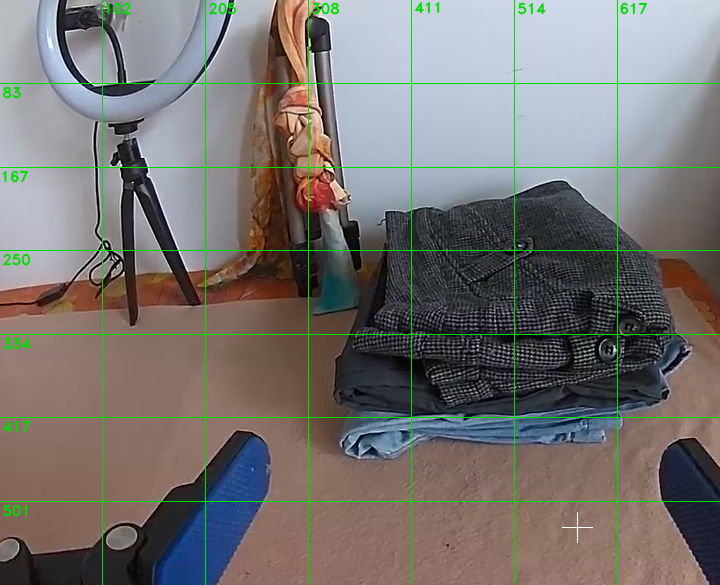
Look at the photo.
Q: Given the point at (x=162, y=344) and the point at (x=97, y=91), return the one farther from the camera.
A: The point at (x=162, y=344).
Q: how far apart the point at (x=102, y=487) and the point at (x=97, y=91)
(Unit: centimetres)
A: 38.8 centimetres.
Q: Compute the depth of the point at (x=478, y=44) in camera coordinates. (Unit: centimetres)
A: 47.3 centimetres.
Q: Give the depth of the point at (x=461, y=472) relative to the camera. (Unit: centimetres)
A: 34.1 centimetres.
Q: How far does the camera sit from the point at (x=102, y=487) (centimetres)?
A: 35.7 centimetres.
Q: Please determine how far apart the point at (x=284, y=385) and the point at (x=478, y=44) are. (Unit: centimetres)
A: 42.4 centimetres.
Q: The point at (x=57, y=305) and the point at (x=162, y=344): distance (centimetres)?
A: 25.9 centimetres.
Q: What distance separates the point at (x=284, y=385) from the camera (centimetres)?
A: 45.2 centimetres.
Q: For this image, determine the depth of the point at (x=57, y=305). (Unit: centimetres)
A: 61.5 centimetres.
